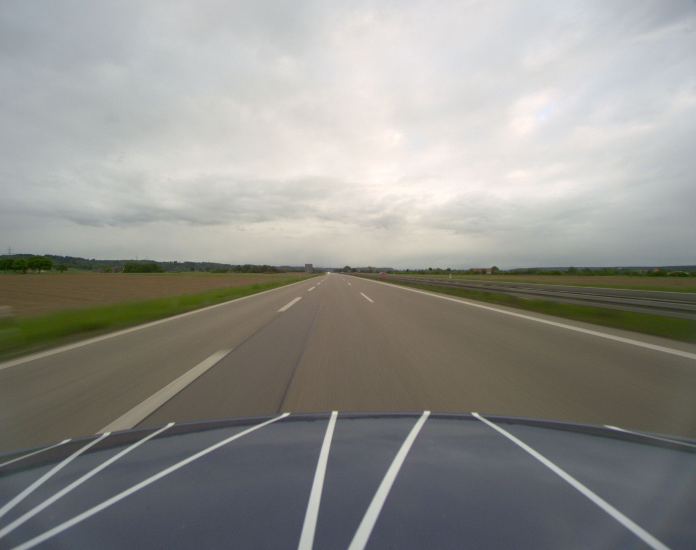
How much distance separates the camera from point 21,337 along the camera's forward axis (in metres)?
6.27

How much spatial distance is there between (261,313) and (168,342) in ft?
15.0

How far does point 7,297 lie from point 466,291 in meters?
44.6

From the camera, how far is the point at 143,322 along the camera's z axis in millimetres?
9011

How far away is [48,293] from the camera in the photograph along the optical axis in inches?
1214

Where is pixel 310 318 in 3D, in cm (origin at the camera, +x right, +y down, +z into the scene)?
(-139, 157, 983)

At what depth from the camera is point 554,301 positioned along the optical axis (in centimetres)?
921

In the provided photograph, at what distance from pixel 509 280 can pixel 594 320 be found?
3287 cm

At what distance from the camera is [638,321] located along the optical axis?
25.7 feet

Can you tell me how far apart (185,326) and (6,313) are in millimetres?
19418

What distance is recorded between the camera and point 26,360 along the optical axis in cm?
529

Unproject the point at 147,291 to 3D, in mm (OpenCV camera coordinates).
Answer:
(-28289, 2285, 37152)

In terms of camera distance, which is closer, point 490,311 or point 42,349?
point 42,349

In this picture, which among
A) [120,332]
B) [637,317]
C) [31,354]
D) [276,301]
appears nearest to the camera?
[31,354]

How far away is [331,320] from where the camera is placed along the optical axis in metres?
9.27

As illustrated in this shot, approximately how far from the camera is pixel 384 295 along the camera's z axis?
17.7 metres

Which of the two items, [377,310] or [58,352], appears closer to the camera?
[58,352]

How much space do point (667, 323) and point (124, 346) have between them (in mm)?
12363

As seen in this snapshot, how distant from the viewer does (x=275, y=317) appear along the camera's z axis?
397 inches

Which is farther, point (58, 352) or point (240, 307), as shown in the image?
point (240, 307)

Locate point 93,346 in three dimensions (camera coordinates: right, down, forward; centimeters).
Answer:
(-621, 175, 635)

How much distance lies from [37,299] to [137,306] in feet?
86.3

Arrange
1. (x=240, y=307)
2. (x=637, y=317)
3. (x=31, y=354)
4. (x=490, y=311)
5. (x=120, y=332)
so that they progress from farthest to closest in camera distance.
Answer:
(x=240, y=307) → (x=490, y=311) → (x=120, y=332) → (x=637, y=317) → (x=31, y=354)
